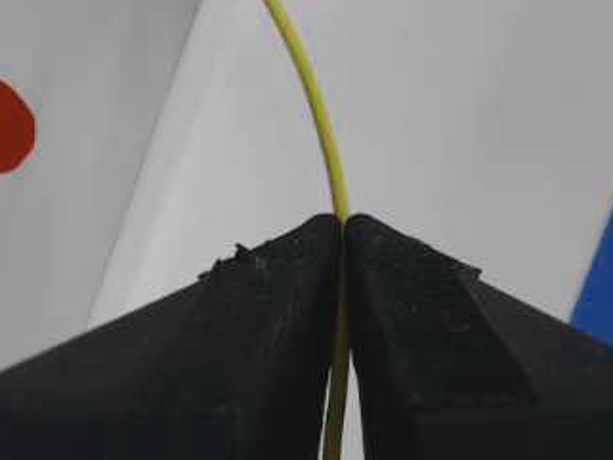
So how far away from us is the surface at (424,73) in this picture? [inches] 8.4 in
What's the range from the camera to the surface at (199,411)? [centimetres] 7.6 cm
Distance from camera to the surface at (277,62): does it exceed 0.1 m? yes
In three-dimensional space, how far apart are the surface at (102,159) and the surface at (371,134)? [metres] 0.049 m
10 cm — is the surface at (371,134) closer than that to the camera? no
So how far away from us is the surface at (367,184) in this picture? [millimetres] 220 mm
